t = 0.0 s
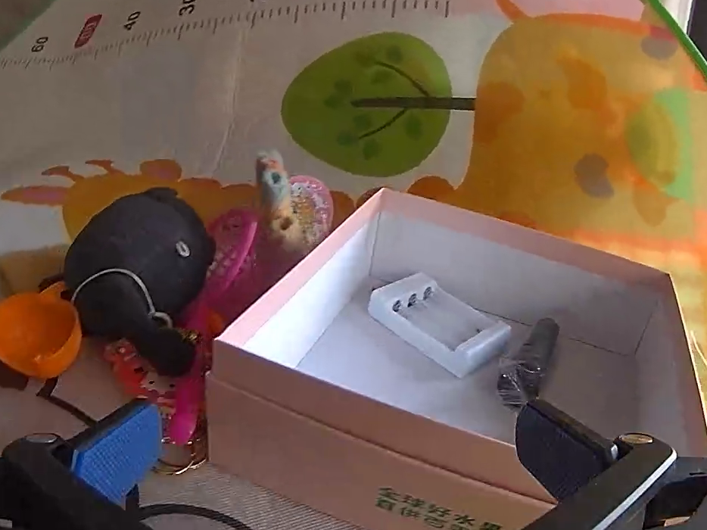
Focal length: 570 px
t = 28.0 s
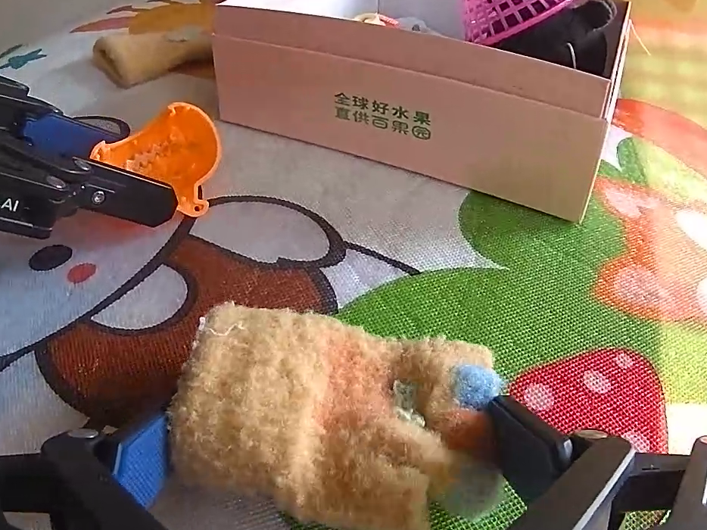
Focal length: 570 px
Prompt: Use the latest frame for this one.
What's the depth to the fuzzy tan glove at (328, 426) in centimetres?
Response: 12.3 cm

